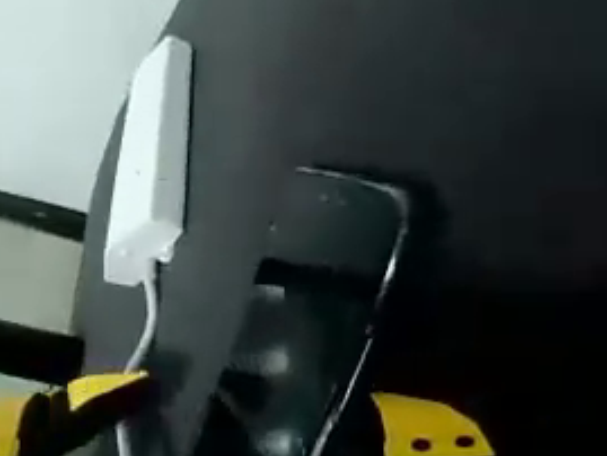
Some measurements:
Operator: What's the camera depth reading for the spot at (x=177, y=400)? Reply in plain English.
Robot: Maybe 0.239 m.
Operator: How far is the spot at (x=393, y=12) from me, looking through this camera? Reply in plain English.
Robot: It's roughly 0.160 m from the lens.
Operator: How far into the scene is the spot at (x=441, y=177), counting from the camera? Reply in plain English.
Robot: 0.127 m or so.
Operator: What's the depth to the spot at (x=163, y=21)? Reply in plain English.
Robot: Close to 0.583 m.
Operator: Is the spot at (x=547, y=251) farther from the camera than the spot at (x=172, y=82), or is it the other way around? Reply in plain English.
Robot: That's the spot at (x=172, y=82).
